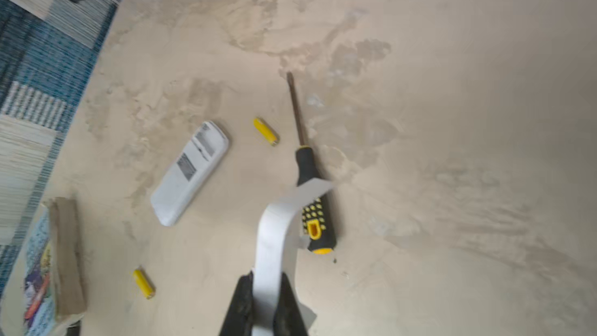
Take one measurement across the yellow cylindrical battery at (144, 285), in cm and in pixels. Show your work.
True size ≈ 4.1 cm
Endpoints: (134, 270), (152, 296)
Size in the image = √((152 − 134)² + (296 − 270)²) = 32 px
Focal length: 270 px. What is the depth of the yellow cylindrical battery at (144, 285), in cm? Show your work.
Distance from the camera = focal length × true size ÷ size in the image = 270 × 4.1 ÷ 32 = 34.6 cm
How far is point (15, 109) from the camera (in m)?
0.593
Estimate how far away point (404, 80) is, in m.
0.260
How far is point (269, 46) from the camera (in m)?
0.362
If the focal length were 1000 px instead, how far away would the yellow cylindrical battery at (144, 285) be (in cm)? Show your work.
Distance from the camera = focal length × true size ÷ size in the image = 1000 × 4.1 ÷ 32 = 128.1 cm
